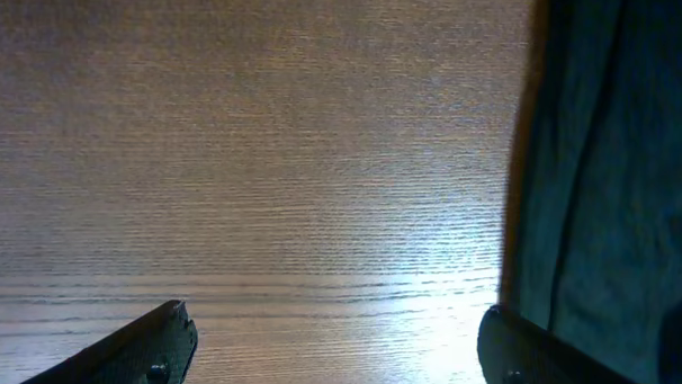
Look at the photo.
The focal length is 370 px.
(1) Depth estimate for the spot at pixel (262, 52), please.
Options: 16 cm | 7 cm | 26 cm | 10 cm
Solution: 16 cm
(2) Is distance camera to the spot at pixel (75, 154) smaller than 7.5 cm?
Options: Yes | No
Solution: No
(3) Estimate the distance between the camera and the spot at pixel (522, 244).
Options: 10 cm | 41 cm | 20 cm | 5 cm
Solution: 20 cm
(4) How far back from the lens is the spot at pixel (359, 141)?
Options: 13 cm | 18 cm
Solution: 18 cm
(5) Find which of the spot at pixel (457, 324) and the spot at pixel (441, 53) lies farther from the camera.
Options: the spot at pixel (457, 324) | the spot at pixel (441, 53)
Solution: the spot at pixel (457, 324)
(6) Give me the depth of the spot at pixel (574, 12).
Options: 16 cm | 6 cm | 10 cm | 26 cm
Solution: 16 cm
